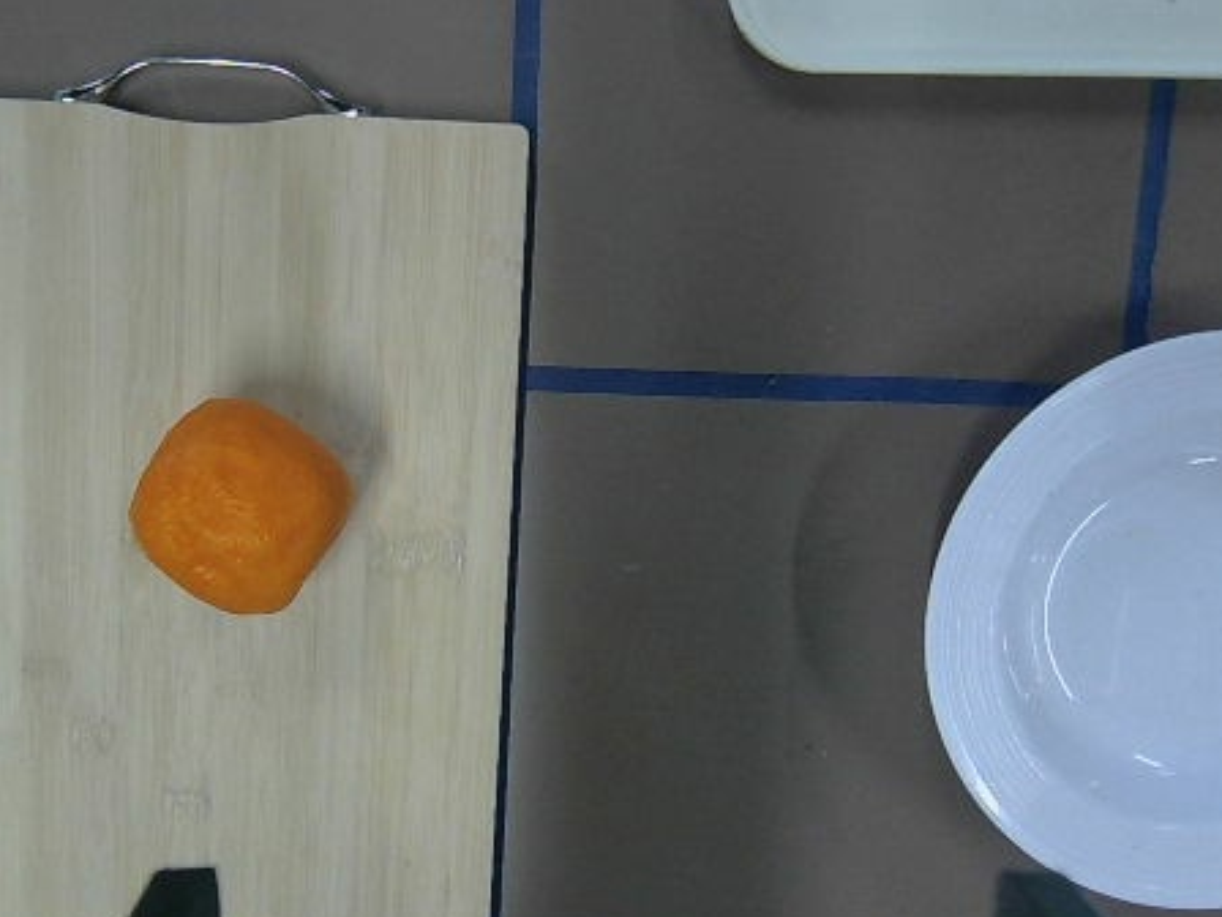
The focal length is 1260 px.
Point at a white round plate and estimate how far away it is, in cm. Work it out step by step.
Location: (1141, 650)
Edge pixels: (1137, 350), (1137, 901)
Apparent span = 901 - 350 = 551 px
Real span: about 21.5 cm
Distance from the camera = focal length * real span / apparent span = 1260 * 21.5 / 551 = 49.2 cm
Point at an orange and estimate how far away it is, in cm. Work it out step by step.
Location: (244, 500)
Edge pixels: (180, 586), (293, 425)
Apparent span = sqrt((293 - 180)^2 + (586 - 425)^2) = 197 px
Real span: about 6.8 cm
Distance from the camera = focal length * real span / apparent span = 1260 * 6.8 / 197 = 43.5 cm
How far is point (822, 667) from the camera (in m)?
0.51
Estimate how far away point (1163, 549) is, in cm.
49.7
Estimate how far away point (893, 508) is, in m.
0.50
